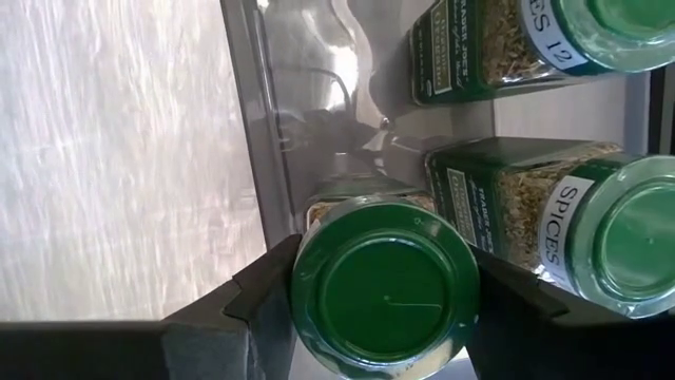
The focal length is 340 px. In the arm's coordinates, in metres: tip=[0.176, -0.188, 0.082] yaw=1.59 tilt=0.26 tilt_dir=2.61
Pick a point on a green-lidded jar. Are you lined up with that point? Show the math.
Green-lidded jar: pixel (385, 290)
Going straight down, the gripper lands at: (374, 250)
Gap right in the picture ≈ -0.005 m (measured in the arm's xy plane; from this camera angle, the point appears right of the landing spot)
Gap up in the picture ≈ 0.000 m
Picture right, in the arm's axes = (cos(yaw), sin(yaw)) = (cos(1.59), sin(1.59)) = (-0.019, 1.000)
Picture up, in the arm's axes = (-sin(yaw), cos(yaw)) = (-1.000, -0.019)
Move = gap right × picture right + gap up × picture up = -0.005 × (-0.019, 1.000) + 0.000 × (-1.000, -0.019) = (0.000, -0.005) m
New position = tip + move = (0.176, -0.188) + (0.000, -0.005) = (0.176, -0.193) m
Length of the move = √(0.000² + (-0.005)²) = 0.005 m
Lined up (within 0.02 m)? 0.005 < 0.02, so yes
